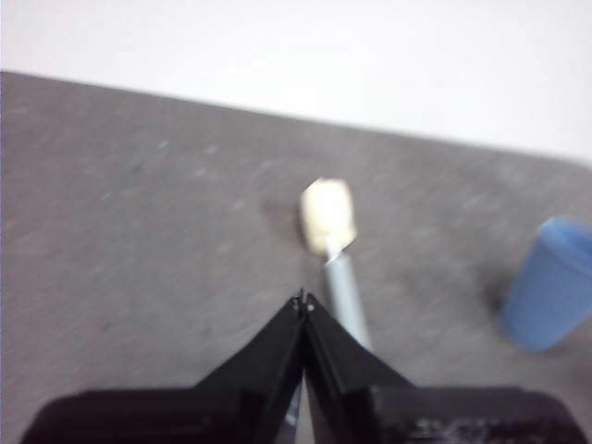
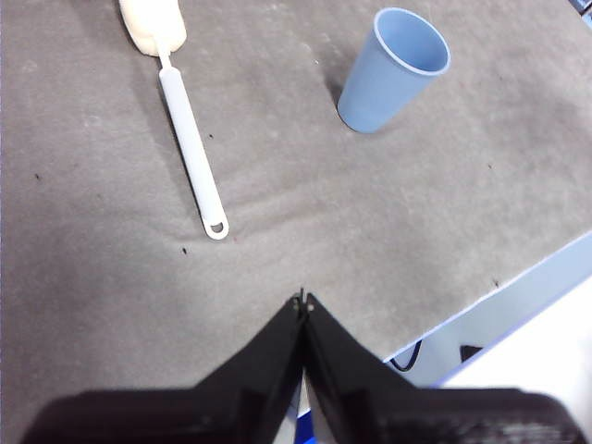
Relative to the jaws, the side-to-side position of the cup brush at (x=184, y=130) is 10 centimeters left.
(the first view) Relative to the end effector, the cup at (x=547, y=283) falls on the right.
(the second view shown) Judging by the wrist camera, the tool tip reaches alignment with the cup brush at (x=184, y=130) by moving up.
